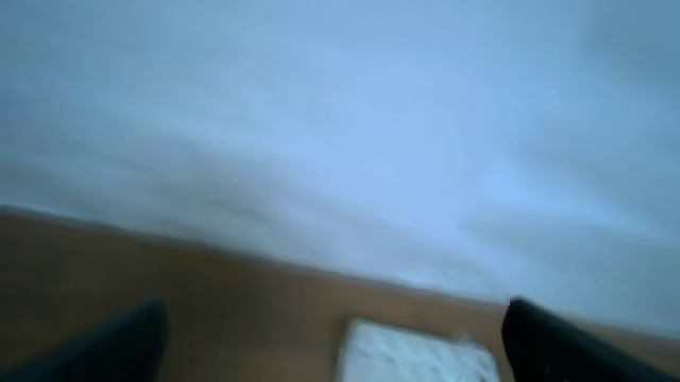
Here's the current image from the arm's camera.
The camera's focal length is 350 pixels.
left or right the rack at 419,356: right
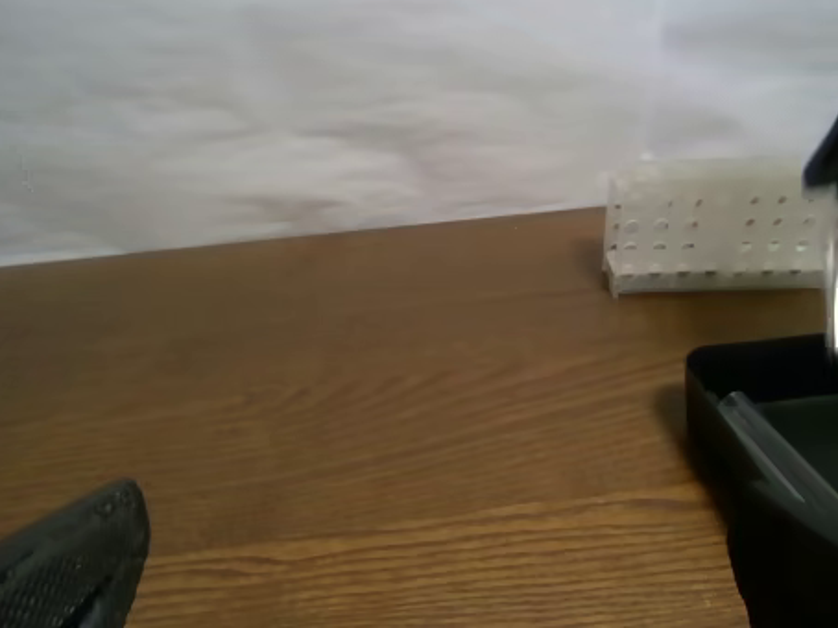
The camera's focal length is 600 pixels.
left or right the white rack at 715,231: right
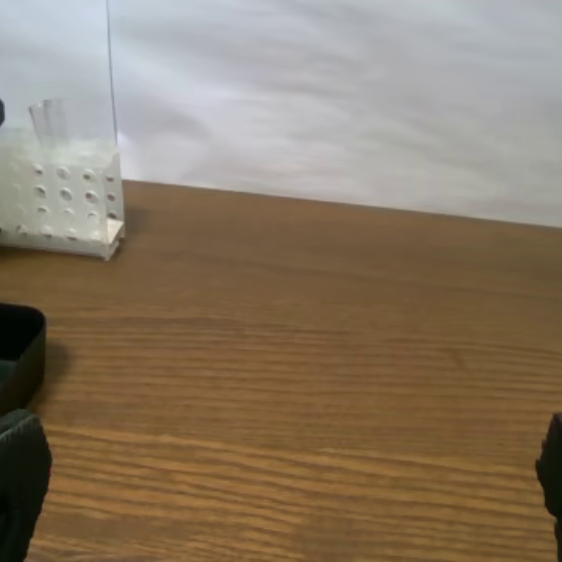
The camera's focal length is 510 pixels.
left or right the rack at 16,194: left
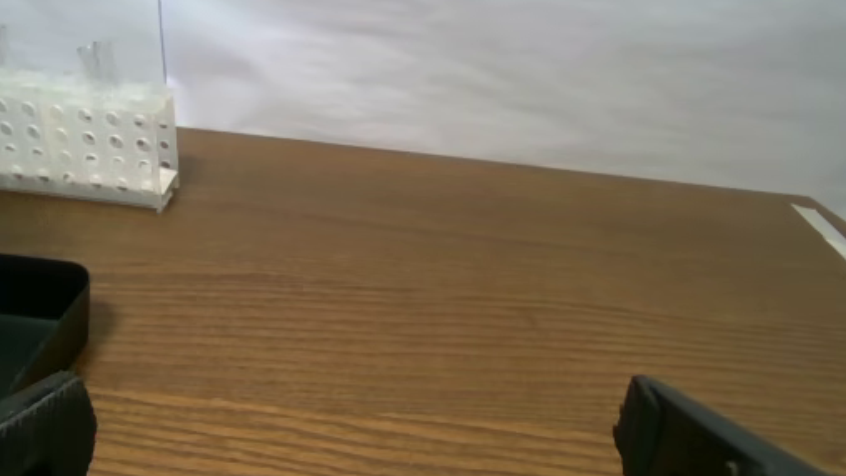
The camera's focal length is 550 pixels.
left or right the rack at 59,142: left
